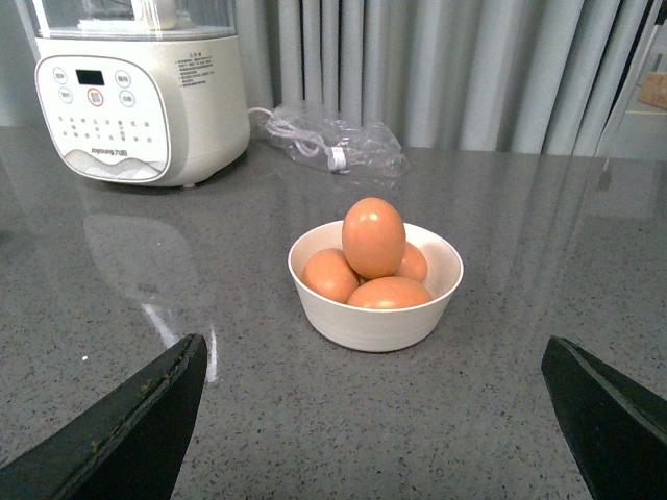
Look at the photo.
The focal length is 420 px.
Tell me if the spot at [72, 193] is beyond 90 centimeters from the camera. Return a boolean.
false
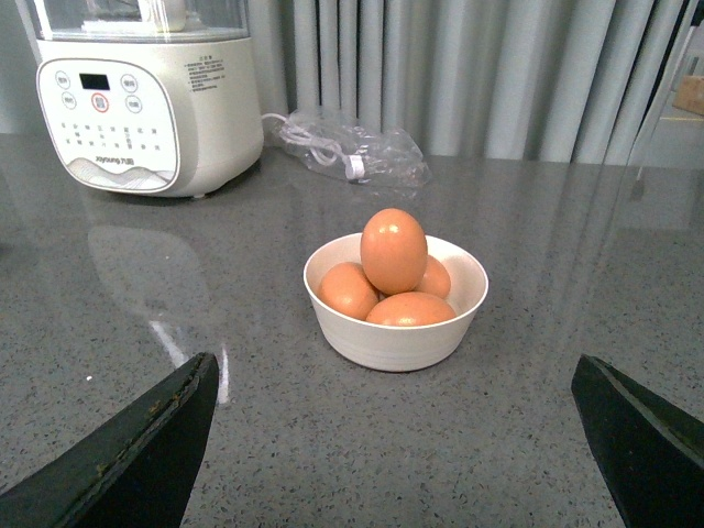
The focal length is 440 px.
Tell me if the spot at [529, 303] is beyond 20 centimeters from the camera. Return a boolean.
true
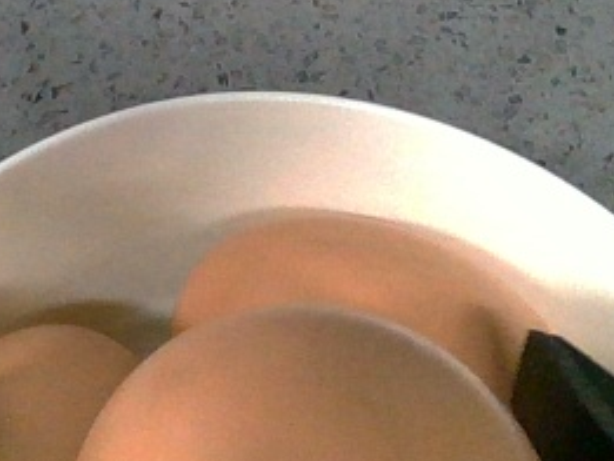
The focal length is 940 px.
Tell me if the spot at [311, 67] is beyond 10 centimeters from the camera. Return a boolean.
true
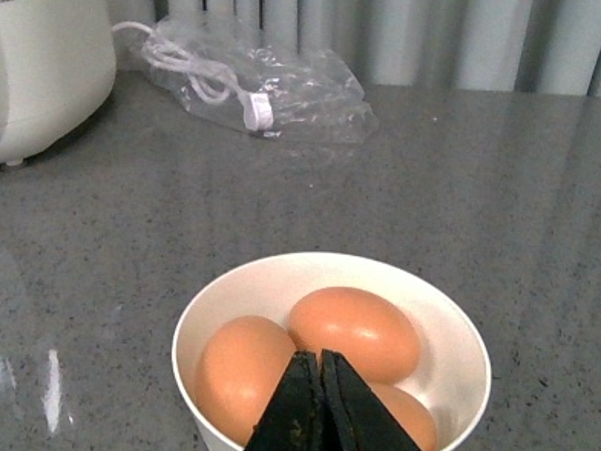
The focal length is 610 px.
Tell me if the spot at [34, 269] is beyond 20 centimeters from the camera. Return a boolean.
true
